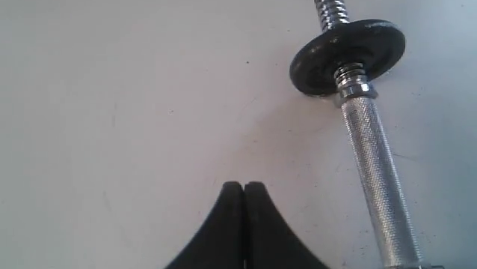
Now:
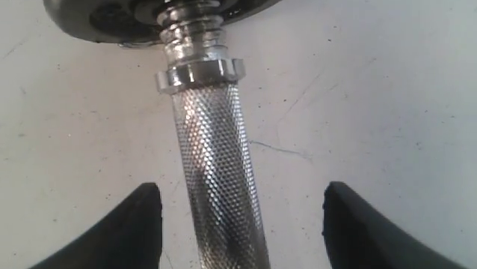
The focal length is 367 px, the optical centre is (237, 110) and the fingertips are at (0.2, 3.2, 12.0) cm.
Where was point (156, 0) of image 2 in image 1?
[334, 65]
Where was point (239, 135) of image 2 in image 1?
[378, 120]
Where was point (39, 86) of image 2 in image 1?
[264, 119]
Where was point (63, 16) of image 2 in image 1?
[297, 76]
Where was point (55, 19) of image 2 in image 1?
[292, 78]
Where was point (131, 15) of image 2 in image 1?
[321, 75]
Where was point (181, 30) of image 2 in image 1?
[345, 75]
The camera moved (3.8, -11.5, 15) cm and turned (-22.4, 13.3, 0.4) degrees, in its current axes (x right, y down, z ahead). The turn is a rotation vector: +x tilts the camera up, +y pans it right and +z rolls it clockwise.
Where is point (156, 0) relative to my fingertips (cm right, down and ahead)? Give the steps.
Match in image 1: (334, 65)
Lens distortion: small
Without the rotation = (334, 65) rotated by (22.4, -13.3, -0.4) degrees = (252, -93)
Parallax in x = 252 - 156 = 96 px
Pixels from centre = 252 - 237 = 15 px
Depth = (focal length · move right - pixels from centre · move ahead) / parallax = (367 · 3.8 - 15 · 15) / 96 = (1394.6 - 225) / 96 = 1169.6 / 96 = 12.2 cm
Right of the camera = (x - centre x) · depth / focal length = (156 - 237) · 12.2 / 367 = -2.7 cm
Down from the camera = (y - centre y) · depth / focal length = (0 - 110) · 12.2 / 367 = -3.7 cm
From the fingertips = (right, down, depth) - fingertips = (-2.7, -3.7, 12.2) - (0.2, 3.2, 12.0) = (-2.9, -6.9, 0.2) cm
Between the fingers? no
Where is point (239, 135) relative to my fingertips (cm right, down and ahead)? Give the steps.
Match in image 1: (378, 120)
Lens distortion: small
Without the rotation = (378, 120) rotated by (22.4, -13.3, -0.4) degrees = (291, -27)
Parallax in y = -27 - 135 = -162 px
Pixels from centre = -27 - 110 = -137 px
Depth = (focal length · move down - pixels from centre · move ahead) / parallax = (367 · (-11.5) - (-137) · 15) / (-162) = (-4220.5 - (-2055)) / (-162) = -2165.5 / (-162) = 13.4 cm
Right of the camera = (x - centre x) · depth / focal length = (239 - 237) · 13.4 / 367 = 0.1 cm
Down from the camera = (y - centre y) · depth / focal length = (135 - 110) · 13.4 / 367 = 0.9 cm
From the fingertips = (right, down, depth) - fingertips = (0.1, 0.9, 13.4) - (0.2, 3.2, 12.0) = (-0.1, -2.3, 1.4) cm
Between the fingers? no
